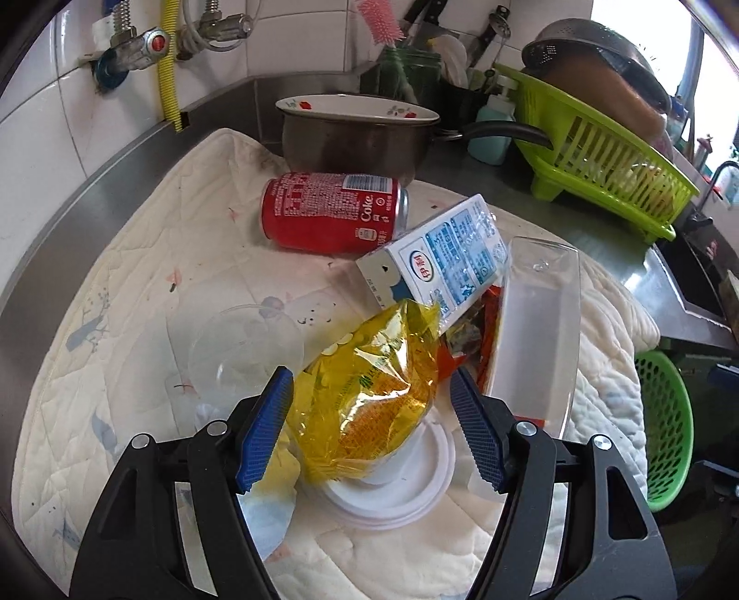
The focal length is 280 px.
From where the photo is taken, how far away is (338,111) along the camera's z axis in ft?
1.040

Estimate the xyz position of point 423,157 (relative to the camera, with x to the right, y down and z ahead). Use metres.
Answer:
(0.058, -0.161, 0.293)

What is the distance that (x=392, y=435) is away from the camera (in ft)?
0.357

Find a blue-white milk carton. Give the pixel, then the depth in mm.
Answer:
(444,259), 177 mm

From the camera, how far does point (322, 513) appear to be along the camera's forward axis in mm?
126

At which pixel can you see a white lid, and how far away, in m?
[397, 489], 0.125 m

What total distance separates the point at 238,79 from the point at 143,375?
422mm

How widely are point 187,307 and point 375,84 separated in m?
0.409

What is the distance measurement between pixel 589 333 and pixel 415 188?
25.2 cm

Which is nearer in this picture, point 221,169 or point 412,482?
point 412,482

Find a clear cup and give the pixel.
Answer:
(245, 351)

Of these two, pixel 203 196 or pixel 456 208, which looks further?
pixel 203 196

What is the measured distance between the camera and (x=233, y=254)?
238 millimetres

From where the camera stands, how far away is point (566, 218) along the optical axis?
345 millimetres

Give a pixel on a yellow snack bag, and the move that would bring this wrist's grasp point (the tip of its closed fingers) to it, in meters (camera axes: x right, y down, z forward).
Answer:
(370, 397), offset (-0.001, 0.004, -0.023)

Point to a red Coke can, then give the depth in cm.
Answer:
(333, 213), 19.6 cm

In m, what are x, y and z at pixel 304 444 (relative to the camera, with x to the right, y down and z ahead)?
(-0.028, 0.060, 0.103)

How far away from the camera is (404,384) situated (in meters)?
0.115

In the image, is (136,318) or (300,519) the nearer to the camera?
(300,519)

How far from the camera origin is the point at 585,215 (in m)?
0.365

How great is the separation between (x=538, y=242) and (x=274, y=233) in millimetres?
196

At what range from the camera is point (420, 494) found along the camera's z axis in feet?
0.409
